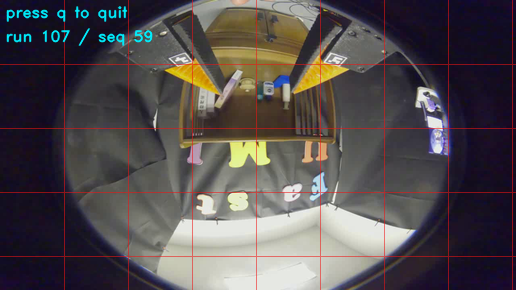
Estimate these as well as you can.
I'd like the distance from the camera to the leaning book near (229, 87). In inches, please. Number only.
20.8
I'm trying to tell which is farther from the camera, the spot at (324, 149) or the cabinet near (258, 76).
spot at (324, 149)
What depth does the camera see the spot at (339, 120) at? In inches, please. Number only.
45.0
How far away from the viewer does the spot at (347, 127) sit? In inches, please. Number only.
42.3
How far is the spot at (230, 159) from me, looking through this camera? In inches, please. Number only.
42.7
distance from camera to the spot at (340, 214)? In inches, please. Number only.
58.7
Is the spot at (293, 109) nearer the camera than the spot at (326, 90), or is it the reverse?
spot at (326, 90)
